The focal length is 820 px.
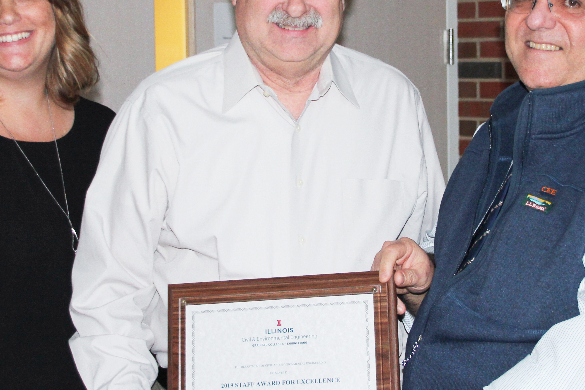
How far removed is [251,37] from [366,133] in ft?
1.24

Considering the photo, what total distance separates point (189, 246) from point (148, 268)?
0.11m

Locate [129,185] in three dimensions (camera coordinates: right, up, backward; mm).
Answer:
(-378, 23, -1915)

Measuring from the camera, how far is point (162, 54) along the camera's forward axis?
320 cm

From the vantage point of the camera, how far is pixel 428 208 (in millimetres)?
2207

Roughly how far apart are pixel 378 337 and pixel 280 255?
365mm

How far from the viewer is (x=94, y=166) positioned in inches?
85.6

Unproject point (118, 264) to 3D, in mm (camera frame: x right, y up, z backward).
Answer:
(-400, -161, -1906)

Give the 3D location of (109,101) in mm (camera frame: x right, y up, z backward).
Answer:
(-659, 336, -2975)

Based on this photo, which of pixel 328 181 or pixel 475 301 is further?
pixel 328 181

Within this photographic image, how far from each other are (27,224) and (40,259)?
91mm

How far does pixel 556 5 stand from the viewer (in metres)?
1.73

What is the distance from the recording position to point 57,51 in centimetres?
221

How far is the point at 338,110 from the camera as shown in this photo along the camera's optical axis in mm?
2074

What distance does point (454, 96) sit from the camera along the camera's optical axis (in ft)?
14.7

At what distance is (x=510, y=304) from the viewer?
1609 mm

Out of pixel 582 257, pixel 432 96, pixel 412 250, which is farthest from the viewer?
pixel 432 96

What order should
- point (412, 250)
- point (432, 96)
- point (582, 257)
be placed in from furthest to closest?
point (432, 96), point (412, 250), point (582, 257)

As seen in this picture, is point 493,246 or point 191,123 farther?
point 191,123

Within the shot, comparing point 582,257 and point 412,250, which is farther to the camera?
point 412,250

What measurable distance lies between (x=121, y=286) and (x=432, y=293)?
0.71 m

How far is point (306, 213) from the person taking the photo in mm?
1996

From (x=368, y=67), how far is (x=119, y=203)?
29.5 inches
